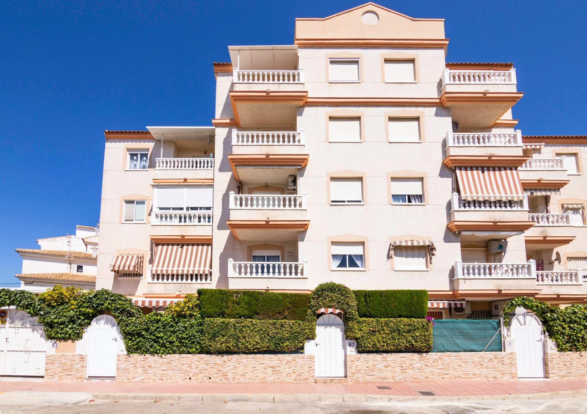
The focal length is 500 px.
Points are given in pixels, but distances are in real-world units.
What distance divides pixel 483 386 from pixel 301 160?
42.3 ft

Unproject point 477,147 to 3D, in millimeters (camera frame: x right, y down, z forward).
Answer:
(9242, -3002, 24875)

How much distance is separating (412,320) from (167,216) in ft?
46.7

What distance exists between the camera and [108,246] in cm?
2745

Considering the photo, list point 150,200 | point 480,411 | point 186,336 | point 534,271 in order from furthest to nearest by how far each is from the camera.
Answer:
point 150,200
point 534,271
point 186,336
point 480,411

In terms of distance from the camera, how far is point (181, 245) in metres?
26.8

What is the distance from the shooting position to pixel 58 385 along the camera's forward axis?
18453mm

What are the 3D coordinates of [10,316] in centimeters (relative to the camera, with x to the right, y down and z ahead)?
(-1156, 449, 2025)

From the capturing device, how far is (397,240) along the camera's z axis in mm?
24312

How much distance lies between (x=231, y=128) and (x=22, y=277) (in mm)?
28390

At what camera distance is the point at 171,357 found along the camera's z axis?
755 inches

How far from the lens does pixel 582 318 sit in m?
20.0

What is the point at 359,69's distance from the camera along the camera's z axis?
86.9ft

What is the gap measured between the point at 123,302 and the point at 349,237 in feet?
35.5

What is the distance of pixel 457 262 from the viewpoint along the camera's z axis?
23453 millimetres

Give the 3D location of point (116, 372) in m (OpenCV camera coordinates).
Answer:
(-6.89, 6.41, 19.27)

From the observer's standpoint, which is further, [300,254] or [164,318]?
[300,254]

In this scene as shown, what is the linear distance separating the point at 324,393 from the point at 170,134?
1733 centimetres

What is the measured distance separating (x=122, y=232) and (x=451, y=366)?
60.5ft

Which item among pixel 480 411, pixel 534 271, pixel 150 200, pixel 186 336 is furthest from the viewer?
pixel 150 200

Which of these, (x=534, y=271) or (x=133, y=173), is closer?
(x=534, y=271)

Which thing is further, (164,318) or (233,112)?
(233,112)

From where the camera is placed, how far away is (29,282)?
44.1 metres
